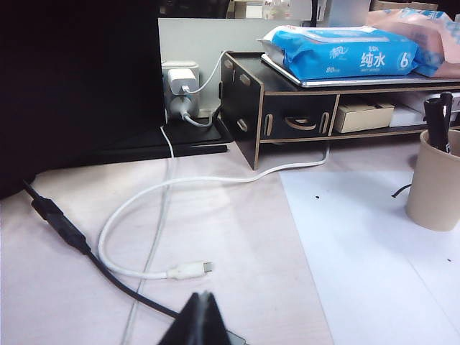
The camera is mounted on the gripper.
The cup: how far in front of the fingers, along the direction the hand points?
23 cm.
The dark monitor at pixel column 82, row 86: how far in front of the fingers, along the direction the hand points?
27 cm.
The paper sheet at pixel column 385, row 272: how far in front of the fingers, along the direction the hand points?
16 cm.
What is the lateral distance, with direction, from the gripper tips to the dark monitor at pixel column 82, row 86?
Left: 15 cm.
Measure the sideways offset of the cup from the jaws.
Right: 22 cm.
